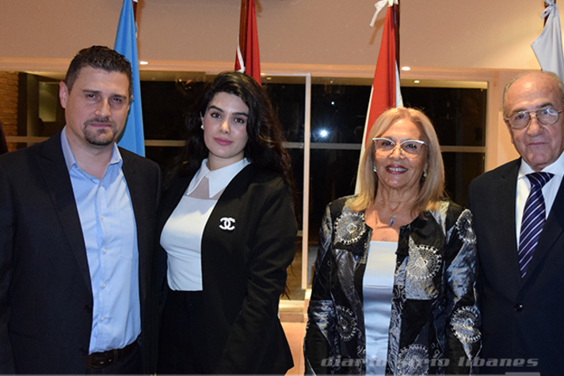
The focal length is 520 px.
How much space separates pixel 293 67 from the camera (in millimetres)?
5273

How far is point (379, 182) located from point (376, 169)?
53mm

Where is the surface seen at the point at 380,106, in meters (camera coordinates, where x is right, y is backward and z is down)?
(0.57, -3.03, -0.47)

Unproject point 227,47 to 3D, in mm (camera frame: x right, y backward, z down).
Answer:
(-513, -5037, -1331)

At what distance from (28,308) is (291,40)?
3859 millimetres

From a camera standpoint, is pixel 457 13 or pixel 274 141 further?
pixel 457 13

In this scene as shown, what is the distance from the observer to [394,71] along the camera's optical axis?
3023mm

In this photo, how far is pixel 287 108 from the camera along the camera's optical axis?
568 centimetres

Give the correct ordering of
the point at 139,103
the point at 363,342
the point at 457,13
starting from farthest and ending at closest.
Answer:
the point at 457,13 > the point at 139,103 > the point at 363,342

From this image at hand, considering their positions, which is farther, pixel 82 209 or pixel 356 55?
pixel 356 55

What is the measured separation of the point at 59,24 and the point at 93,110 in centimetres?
374

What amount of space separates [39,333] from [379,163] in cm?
126

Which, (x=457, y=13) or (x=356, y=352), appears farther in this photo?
(x=457, y=13)

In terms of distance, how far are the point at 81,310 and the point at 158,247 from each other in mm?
334

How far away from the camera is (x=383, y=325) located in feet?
5.60

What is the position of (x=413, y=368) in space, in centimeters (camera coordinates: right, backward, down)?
(42, -166, 58)

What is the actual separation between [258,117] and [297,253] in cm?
416

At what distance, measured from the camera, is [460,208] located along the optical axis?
1784 millimetres

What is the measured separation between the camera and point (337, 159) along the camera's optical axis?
18.8 ft

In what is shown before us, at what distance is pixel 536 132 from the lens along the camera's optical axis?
71.2 inches

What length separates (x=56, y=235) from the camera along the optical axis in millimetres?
1726

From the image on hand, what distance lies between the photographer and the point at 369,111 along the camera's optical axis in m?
3.07

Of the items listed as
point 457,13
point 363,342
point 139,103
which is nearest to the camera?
point 363,342
